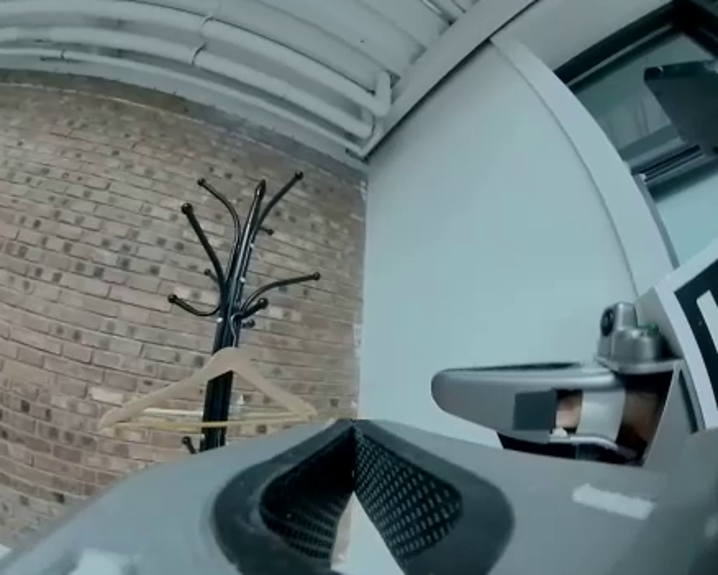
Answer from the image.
Of the pair the point at <248, 194> and the point at <125, 203>, the one farther out is the point at <248, 194>.
Checking the point at <528, 117> against the point at <495, 126>, the one with less depth is the point at <528, 117>.
The point at <320, 330> sits 105.6 cm from the camera.
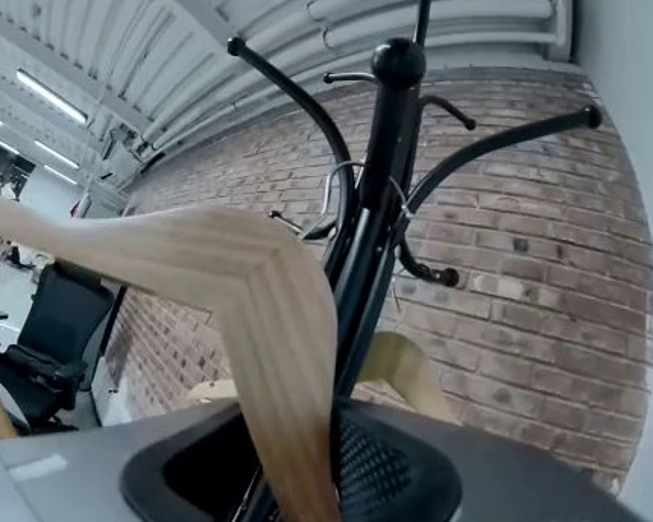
Of the pair the point at <494, 261> and the point at <450, 143>, the one farther out is the point at <450, 143>.
Checking the point at <205, 108> against the point at <182, 380>, the one with less depth is the point at <182, 380>.
The point at <167, 208> sits 154.1 cm from the camera.
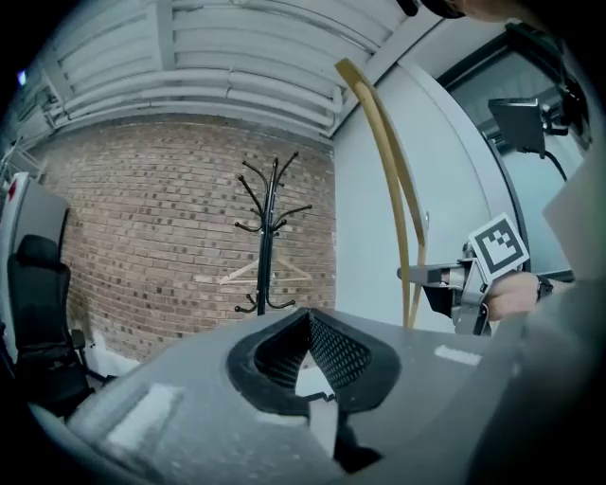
Of the pair the point at <218, 123> and the rack at <265, 247>, the one farther out is the point at <218, 123>.
Checking the point at <254, 144> against the point at <222, 288>, the one with less depth is the point at <222, 288>.
The point at <316, 224> sits 116.2 cm from the camera.
